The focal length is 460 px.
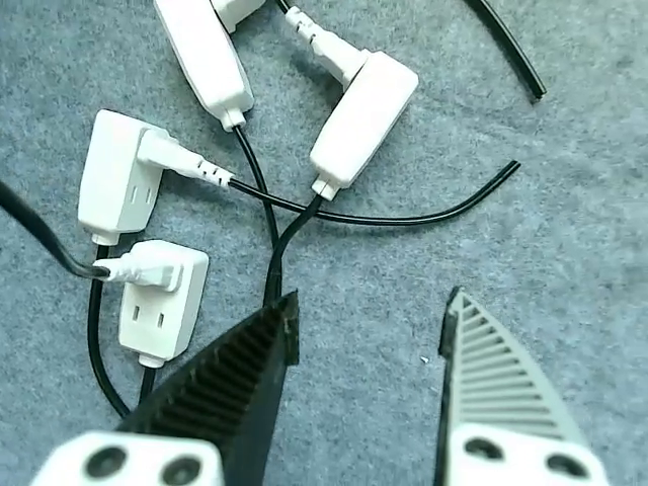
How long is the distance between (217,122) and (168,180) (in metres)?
0.036

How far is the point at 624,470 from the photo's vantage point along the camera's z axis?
190 mm

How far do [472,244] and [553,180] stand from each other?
4.0 centimetres

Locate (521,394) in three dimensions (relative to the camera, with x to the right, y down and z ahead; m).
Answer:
(0.039, 0.029, 0.089)

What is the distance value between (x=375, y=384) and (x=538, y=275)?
0.274 ft

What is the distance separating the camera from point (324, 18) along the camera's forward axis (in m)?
0.196

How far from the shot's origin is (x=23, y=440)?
0.239m

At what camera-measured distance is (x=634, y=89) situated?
0.178m

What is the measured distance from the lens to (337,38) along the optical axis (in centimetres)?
17.3

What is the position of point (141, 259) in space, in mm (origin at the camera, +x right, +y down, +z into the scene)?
(-71, 6, 178)

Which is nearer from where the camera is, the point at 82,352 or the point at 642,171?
the point at 642,171

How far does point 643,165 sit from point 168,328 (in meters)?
0.205

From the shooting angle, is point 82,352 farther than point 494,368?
Yes

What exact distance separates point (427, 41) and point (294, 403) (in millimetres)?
169

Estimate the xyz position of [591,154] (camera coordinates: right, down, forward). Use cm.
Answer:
(10.6, -3.5, 18.2)

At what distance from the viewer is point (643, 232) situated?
7.13 inches

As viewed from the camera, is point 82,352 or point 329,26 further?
point 82,352

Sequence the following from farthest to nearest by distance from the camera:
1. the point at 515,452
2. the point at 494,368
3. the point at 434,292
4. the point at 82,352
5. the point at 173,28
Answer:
1. the point at 82,352
2. the point at 434,292
3. the point at 173,28
4. the point at 494,368
5. the point at 515,452

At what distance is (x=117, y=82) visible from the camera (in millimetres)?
213

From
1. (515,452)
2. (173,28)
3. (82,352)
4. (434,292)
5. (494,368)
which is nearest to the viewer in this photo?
(515,452)

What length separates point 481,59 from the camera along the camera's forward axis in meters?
0.186

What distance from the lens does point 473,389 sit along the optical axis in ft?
0.298
